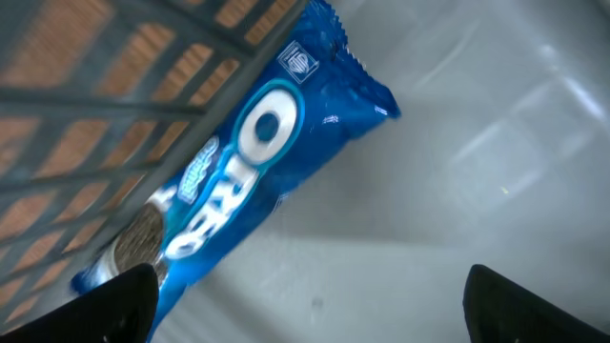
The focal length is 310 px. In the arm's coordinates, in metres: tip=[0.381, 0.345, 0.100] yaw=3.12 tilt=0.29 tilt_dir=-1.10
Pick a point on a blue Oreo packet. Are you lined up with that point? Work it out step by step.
Blue Oreo packet: at (315, 104)
Where the gripper would land: (324, 208)
Error right in the image: about -0.002 m
Error up in the image: about 0.055 m
Image right, in the arm's axes = (cos(yaw), sin(yaw)) = (cos(3.12), sin(3.12)) = (-1.000, 0.022)
Image up, in the arm's axes = (-sin(yaw), cos(yaw)) = (-0.022, -1.000)
Move = error right * image right + error up * image up = -0.002 * (-1.000, 0.022) + 0.055 * (-0.022, -1.000) = (0.001, -0.055) m
Goal = tip + move = (0.381, 0.345) + (0.001, -0.055) = (0.382, 0.290) m
Length of the move = sqrt(0.001^2 + (-0.055)^2) = 0.055 m
Lined up (within 0.02 m)? 0.055 >= 0.02, so no
